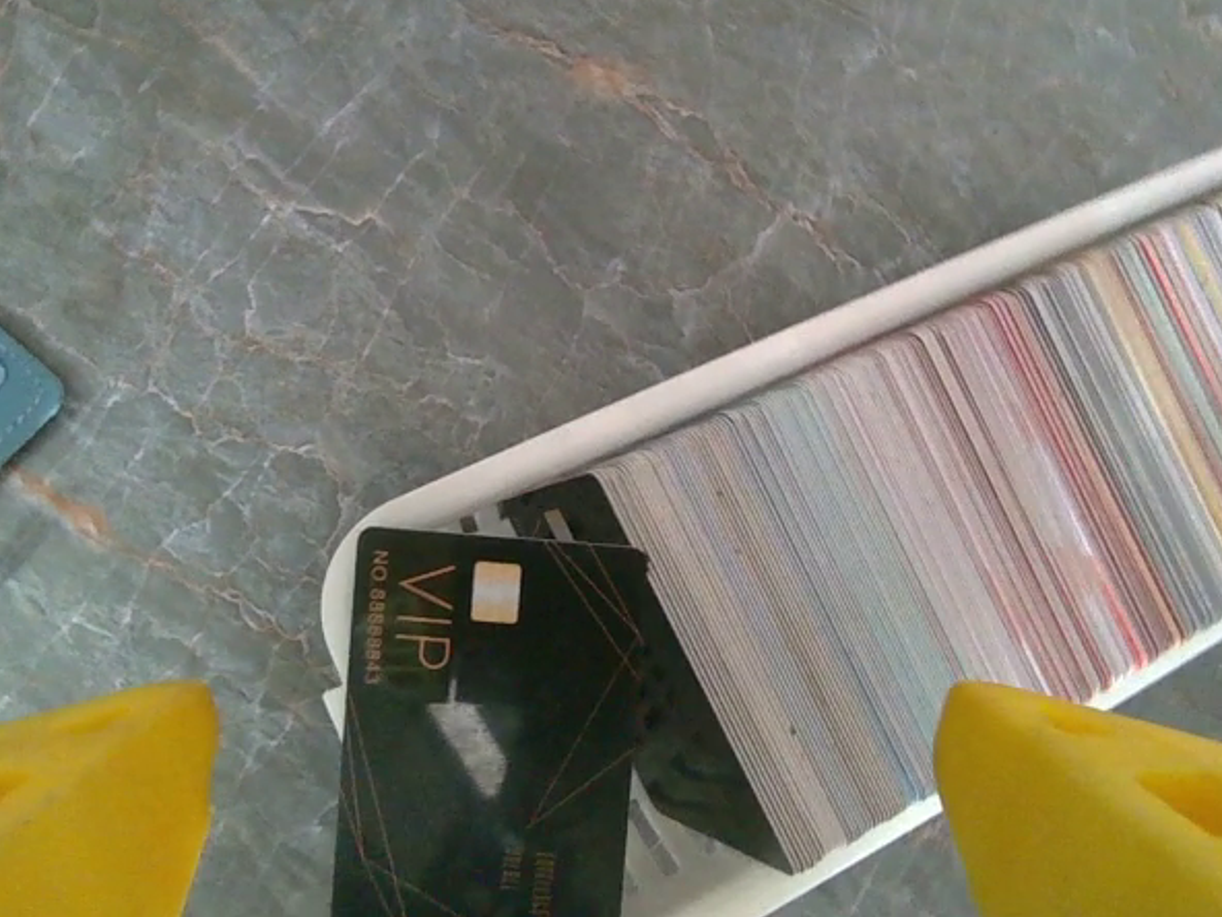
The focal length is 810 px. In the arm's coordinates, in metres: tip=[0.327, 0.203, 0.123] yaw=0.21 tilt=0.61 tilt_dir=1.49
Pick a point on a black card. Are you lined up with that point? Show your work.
Black card: pixel (477, 694)
Where the gripper would land if it went straight down: (519, 648)
Gap right in the picture ≈ -0.007 m
Gap up in the picture ≈ -0.009 m
Picture right, in the arm's axes = (cos(yaw), sin(yaw)) = (cos(0.21), sin(0.21)) = (0.978, 0.208)
Picture up, in the arm's axes = (-sin(yaw), cos(yaw)) = (-0.208, 0.978)
Move = gap right · picture right + gap up · picture up = -0.007 · (0.978, 0.208) + (-0.009) · (-0.208, 0.978) = (-0.005, -0.010) m
New position = tip + move = (0.327, 0.203) + (-0.005, -0.010) = (0.322, 0.193) m
Length of the move = √((-0.005)² + (-0.010)²) = 0.011 m
Lined up (within 0.02 m)? 0.011 < 0.02, so yes
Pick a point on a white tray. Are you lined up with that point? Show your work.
White tray: pixel (777, 352)
Where the gripper would land if it went straight down: (519, 648)
Gap right in the picture ≈ 0.054 m
Gap up in the picture ≈ 0.058 m
Picture right, in the arm's axes = (cos(yaw), sin(yaw)) = (cos(0.21), sin(0.21)) = (0.978, 0.208)
Picture up, in the arm's axes = (-sin(yaw), cos(yaw)) = (-0.208, 0.978)
Move = gap right · picture right + gap up · picture up = 0.054 · (0.978, 0.208) + 0.058 · (-0.208, 0.978) = (0.041, 0.068) m
New position = tip + move = (0.327, 0.203) + (0.041, 0.068) = (0.368, 0.271) m
Length of the move = √(0.041² + 0.068²) = 0.079 m
Lined up (within 0.02 m)? 0.079 ≥ 0.02, so no
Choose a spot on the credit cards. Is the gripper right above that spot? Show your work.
Credit cards: pixel (942, 509)
Where the gripper would land if it went straight down: (519, 648)
Gap right in the picture ≈ 0.084 m
Gap up in the picture ≈ 0.025 m
Picture right, in the arm's axes = (cos(yaw), sin(yaw)) = (cos(0.21), sin(0.21)) = (0.978, 0.208)
Picture up, in the arm's axes = (-sin(yaw), cos(yaw)) = (-0.208, 0.978)
Move = gap right · picture right + gap up · picture up = 0.084 · (0.978, 0.208) + 0.025 · (-0.208, 0.978) = (0.077, 0.042) m
New position = tip + move = (0.327, 0.203) + (0.077, 0.042) = (0.404, 0.245) m
Length of the move = √(0.077² + 0.042²) = 0.088 m
Lined up (within 0.02 m)? 0.088 ≥ 0.02, so no
